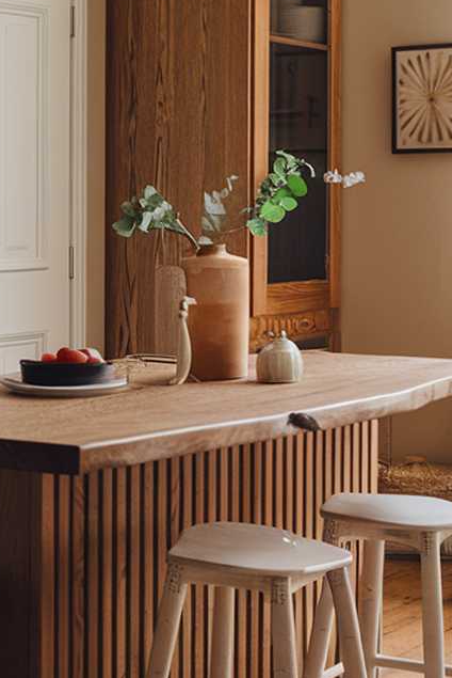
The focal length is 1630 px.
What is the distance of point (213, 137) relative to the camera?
5368 millimetres

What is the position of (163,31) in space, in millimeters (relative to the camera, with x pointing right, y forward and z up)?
(-208, 5448, 1031)

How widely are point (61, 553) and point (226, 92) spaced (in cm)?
274

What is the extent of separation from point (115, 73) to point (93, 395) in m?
2.59

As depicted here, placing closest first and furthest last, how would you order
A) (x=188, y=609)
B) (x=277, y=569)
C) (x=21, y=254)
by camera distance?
(x=277, y=569) < (x=188, y=609) < (x=21, y=254)

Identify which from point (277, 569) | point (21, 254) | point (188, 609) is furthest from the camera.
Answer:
point (21, 254)

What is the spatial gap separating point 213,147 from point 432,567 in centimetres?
242

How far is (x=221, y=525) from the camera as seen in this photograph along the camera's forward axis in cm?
305

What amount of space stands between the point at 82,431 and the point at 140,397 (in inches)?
21.0

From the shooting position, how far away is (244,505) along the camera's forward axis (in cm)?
352

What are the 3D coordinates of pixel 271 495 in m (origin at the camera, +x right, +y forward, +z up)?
(0.10, 3.62, -0.34)

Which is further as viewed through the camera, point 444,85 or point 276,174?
point 444,85

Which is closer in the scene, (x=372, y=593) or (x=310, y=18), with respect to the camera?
(x=372, y=593)

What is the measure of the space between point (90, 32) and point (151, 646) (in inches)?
115

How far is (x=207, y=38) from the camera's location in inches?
210

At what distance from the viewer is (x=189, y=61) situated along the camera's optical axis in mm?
5396

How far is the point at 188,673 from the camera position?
336 cm

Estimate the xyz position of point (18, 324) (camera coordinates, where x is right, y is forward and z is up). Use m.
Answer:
(-0.67, 5.22, 0.05)

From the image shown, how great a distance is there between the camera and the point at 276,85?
17.8ft

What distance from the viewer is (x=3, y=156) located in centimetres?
512

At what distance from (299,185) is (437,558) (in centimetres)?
85

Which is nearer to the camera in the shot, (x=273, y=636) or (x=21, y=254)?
(x=273, y=636)

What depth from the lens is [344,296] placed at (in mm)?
5799
